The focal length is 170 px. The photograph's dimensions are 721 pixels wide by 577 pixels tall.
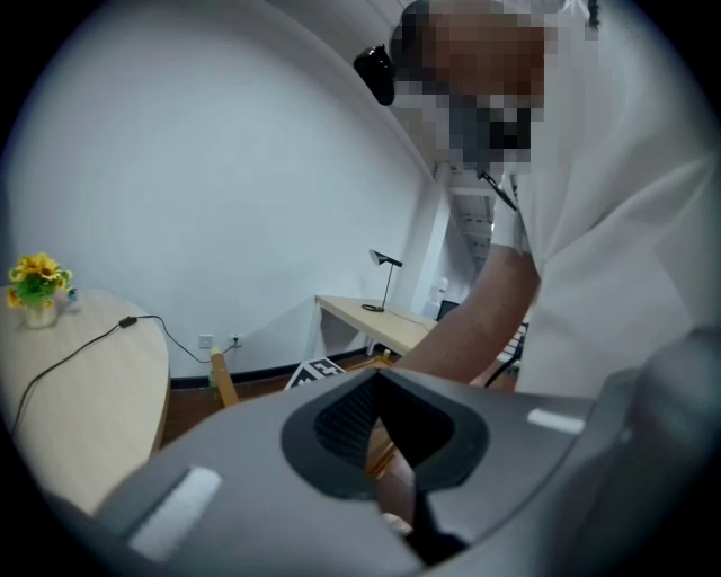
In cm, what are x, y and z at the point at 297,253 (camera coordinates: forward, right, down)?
(113.8, -45.4, -23.1)

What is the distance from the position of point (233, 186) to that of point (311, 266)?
2.413ft

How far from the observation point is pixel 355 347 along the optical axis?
188.2 centimetres

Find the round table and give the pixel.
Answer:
(68, 383)

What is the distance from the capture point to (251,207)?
843 millimetres

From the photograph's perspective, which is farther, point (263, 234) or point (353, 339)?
point (353, 339)

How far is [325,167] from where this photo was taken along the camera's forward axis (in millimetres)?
1079

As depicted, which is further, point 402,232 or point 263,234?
point 402,232

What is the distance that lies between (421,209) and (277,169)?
1881 mm

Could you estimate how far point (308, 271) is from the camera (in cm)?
123.3

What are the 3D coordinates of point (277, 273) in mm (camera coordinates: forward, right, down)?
(1070, -570, -84)

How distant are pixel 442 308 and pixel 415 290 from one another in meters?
0.606

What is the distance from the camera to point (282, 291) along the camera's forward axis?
44.36 inches

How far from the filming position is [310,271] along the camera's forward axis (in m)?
1.245

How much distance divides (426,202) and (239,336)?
2536 millimetres

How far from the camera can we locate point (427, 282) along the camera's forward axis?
2378 mm

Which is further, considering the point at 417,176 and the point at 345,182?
the point at 417,176

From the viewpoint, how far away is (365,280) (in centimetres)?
172.5
